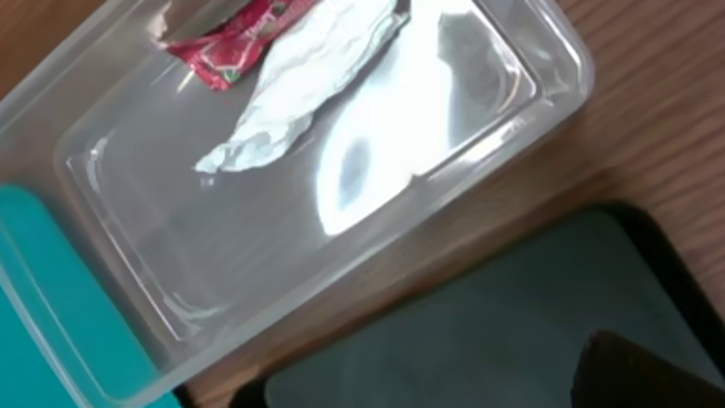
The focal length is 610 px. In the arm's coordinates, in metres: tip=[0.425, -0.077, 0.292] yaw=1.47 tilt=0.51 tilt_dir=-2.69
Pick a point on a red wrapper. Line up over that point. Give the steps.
Red wrapper: pixel (221, 53)
Where the gripper would land: (415, 190)
Gap right in the image ≈ -0.119 m
Gap up in the image ≈ 0.086 m
Image right, in the arm's axes = (cos(yaw), sin(yaw)) = (cos(1.47), sin(1.47)) = (0.101, 0.995)
Image up, in the arm's axes = (-sin(yaw), cos(yaw)) = (-0.995, 0.101)
Move = gap right * image right + gap up * image up = -0.119 * (0.101, 0.995) + 0.086 * (-0.995, 0.101) = (-0.098, -0.110) m
Goal = tip + move = (0.425, -0.077) + (-0.098, -0.110) = (0.327, -0.187) m
Length of the move = sqrt((-0.098)^2 + (-0.110)^2) = 0.147 m
Lined up to begin with (within 0.02 m)? 0.147 >= 0.02, so no
